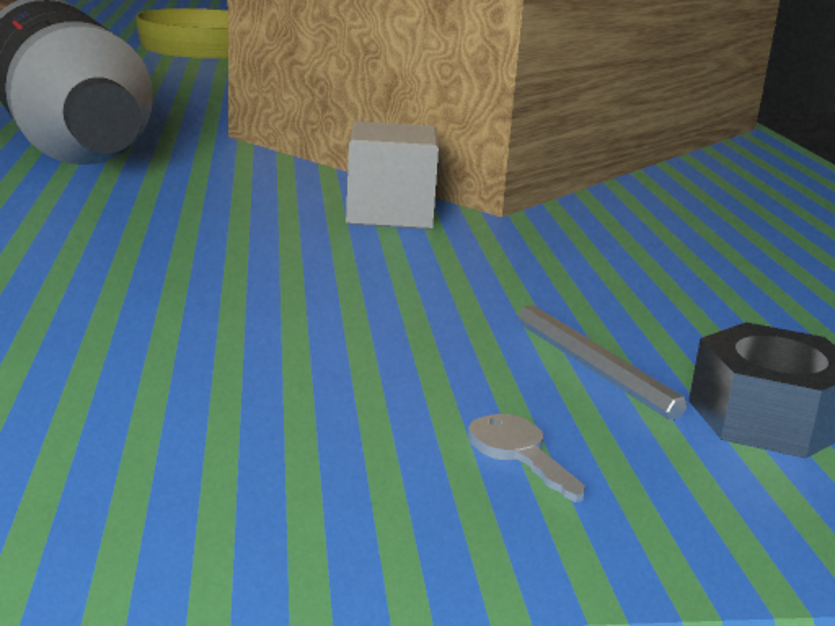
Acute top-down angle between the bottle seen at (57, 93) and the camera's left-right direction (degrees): 62
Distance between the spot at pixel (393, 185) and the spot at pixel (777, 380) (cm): 20
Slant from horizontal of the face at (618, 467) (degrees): 0
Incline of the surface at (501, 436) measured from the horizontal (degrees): 0
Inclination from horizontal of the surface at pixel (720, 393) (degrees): 90
